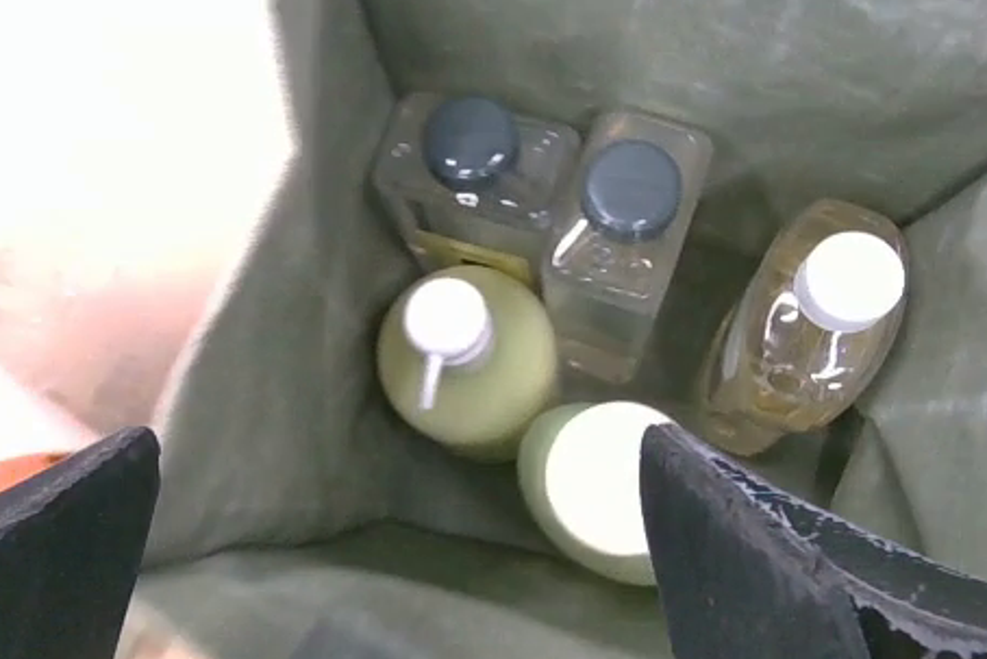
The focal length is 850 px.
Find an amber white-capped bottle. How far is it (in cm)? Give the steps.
Pixel: (814, 318)
Opposite edges: (744, 297), (875, 378)
Apparent size = sqrt((875 - 744)**2 + (378 - 297)**2) = 154 px
Physical size ~ 5.5 cm
Distance from the camera = focal length * physical size / apparent size = 850 * 5.5 / 154 = 30.4 cm
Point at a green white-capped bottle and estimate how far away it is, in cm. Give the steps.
Pixel: (596, 481)
Opposite edges: (580, 565), (600, 403)
Apparent size = sqrt((600 - 580)**2 + (565 - 403)**2) = 163 px
Physical size ~ 5.3 cm
Distance from the camera = focal length * physical size / apparent size = 850 * 5.3 / 163 = 27.6 cm
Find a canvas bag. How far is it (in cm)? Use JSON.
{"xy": [716, 14], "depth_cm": 25.6}
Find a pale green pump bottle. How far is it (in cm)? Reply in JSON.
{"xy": [466, 357], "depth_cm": 31.3}
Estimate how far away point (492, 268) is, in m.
0.367
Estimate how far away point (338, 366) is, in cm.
34.8
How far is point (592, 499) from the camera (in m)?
0.268
